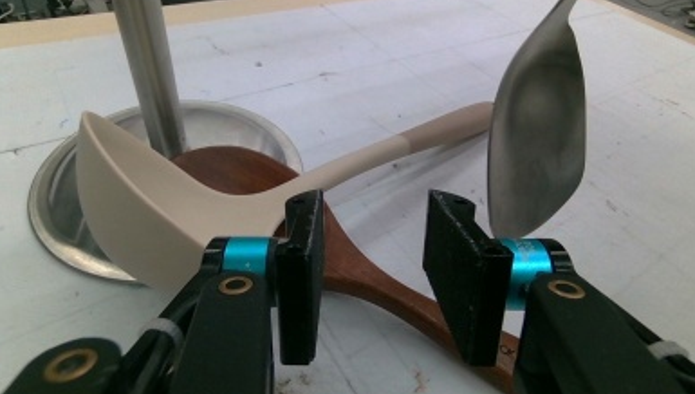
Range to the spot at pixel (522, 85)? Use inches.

5.2

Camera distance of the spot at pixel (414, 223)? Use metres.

0.230

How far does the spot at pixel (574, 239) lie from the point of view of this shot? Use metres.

0.239

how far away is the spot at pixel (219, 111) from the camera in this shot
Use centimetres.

26.8

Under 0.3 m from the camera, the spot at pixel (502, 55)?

No.

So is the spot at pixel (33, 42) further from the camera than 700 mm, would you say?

No.

